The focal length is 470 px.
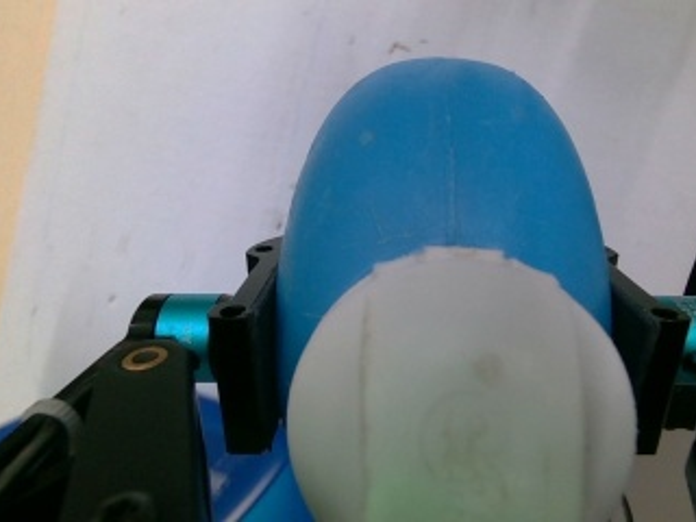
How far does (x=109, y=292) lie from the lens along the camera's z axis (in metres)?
0.388

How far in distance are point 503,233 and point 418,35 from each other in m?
0.302

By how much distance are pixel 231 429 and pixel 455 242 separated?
5.2 cm

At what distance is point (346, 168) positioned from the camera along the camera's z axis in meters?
0.083

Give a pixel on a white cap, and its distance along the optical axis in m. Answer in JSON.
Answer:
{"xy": [457, 381], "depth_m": 0.054}

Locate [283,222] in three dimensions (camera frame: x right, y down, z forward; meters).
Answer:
(-0.047, -0.029, 0.359)

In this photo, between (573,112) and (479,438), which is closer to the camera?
(479,438)

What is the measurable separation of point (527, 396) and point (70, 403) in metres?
0.065

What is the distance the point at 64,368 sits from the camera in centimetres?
40.1

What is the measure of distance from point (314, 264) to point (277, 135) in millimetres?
292

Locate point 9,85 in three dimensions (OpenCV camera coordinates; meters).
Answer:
(-0.263, -0.137, 0.389)

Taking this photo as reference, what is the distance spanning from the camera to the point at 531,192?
0.077 meters

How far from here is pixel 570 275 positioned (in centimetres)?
7.7

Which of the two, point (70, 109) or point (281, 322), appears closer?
point (281, 322)

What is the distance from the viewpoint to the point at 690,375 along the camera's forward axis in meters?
0.077

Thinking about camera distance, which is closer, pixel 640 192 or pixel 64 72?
pixel 640 192

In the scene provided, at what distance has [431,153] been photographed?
79mm

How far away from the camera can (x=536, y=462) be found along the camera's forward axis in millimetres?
51
